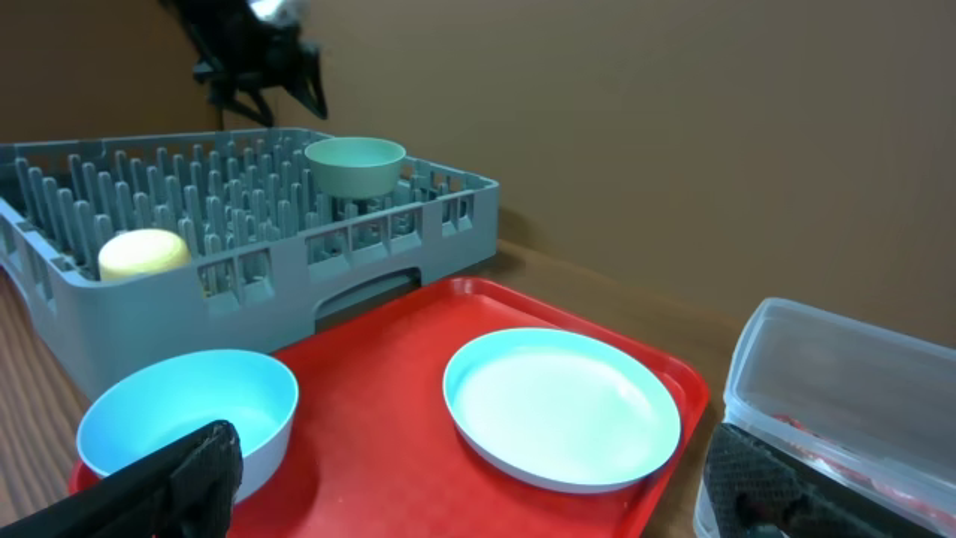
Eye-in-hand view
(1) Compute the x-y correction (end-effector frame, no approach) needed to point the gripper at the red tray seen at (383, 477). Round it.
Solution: Approximately 6 cm to the left and 19 cm down.
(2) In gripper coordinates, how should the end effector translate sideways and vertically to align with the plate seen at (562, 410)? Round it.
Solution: To center the plate seen at (562, 410) on the tool axis, the gripper moves 7 cm to the right and 19 cm down.
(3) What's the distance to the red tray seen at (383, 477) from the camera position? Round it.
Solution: Around 32 cm.
